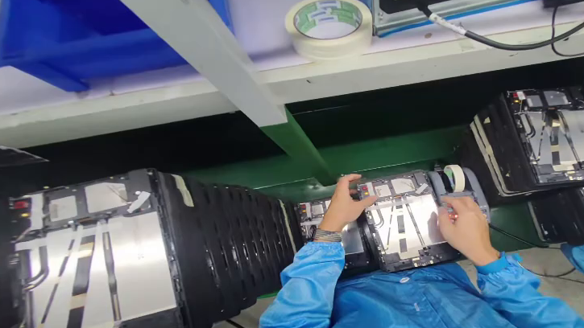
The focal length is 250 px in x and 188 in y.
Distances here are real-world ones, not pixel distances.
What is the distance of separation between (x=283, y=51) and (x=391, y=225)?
399mm

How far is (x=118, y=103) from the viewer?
15.86 inches

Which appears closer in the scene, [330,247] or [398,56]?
[398,56]

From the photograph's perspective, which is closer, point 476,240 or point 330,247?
point 476,240

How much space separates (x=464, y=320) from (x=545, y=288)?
1.447 meters

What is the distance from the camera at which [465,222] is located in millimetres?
333

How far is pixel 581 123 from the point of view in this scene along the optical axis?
346 millimetres

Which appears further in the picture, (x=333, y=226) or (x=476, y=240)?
(x=333, y=226)

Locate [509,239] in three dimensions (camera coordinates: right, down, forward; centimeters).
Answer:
(56.8, 25.9, 51.3)

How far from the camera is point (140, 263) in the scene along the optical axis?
0.979 feet

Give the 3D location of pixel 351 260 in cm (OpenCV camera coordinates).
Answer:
(13.6, 30.9, 56.9)

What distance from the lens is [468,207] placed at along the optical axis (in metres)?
0.349

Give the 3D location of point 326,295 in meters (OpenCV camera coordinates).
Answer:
(0.045, 0.267, 0.356)

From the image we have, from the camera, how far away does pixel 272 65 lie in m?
0.356

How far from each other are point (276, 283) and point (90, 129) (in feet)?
1.242

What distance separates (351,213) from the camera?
0.439m

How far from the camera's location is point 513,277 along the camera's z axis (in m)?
0.259

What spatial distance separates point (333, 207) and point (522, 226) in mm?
556

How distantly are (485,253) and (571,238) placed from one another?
1.123 feet

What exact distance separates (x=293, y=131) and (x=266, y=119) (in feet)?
0.202

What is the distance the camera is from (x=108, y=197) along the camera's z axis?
13.68 inches
